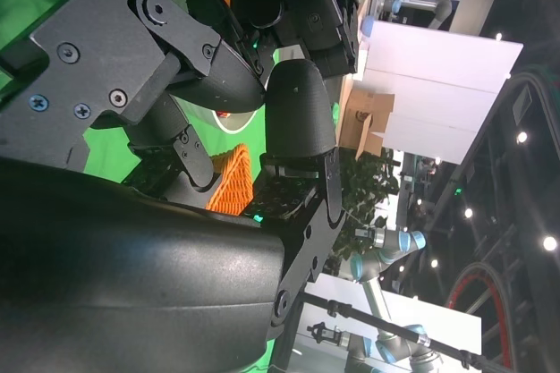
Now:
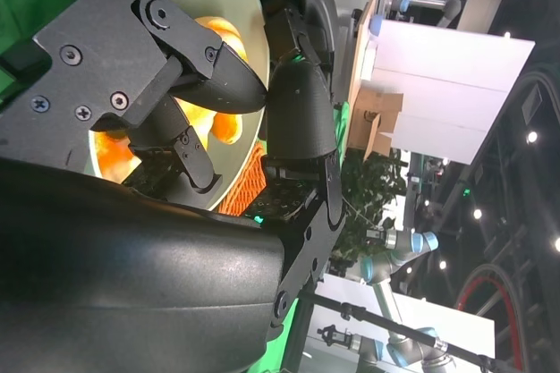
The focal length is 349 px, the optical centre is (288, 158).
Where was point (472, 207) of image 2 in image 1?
[464, 206]
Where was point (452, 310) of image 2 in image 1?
[442, 308]
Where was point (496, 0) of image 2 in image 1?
[488, 1]
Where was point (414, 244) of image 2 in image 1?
[402, 243]
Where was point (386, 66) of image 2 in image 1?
[378, 67]
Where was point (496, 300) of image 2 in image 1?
[486, 298]
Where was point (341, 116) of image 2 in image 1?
[332, 116]
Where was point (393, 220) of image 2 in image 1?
[385, 219]
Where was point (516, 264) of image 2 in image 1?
[506, 262]
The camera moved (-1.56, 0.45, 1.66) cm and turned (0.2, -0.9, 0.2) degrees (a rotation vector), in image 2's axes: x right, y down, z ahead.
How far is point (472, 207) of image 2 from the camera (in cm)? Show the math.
In image 1: (464, 206)
Lens distortion: small
Without the rotation = (464, 206) rotated by (-0.2, 0.9, -0.2) degrees = (471, 207)
Shift in x = 471 − 472 = -1 px, too small to triangulate
Depth by eye ≈ 508.2 cm
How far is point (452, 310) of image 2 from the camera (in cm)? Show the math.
In image 1: (442, 308)
Lens distortion: small
Without the rotation = (442, 308) rotated by (-0.2, 0.9, -0.2) degrees = (449, 310)
Shift in x = 449 − 452 = -3 px, too small to triangulate
Depth by eye ≈ 183.8 cm
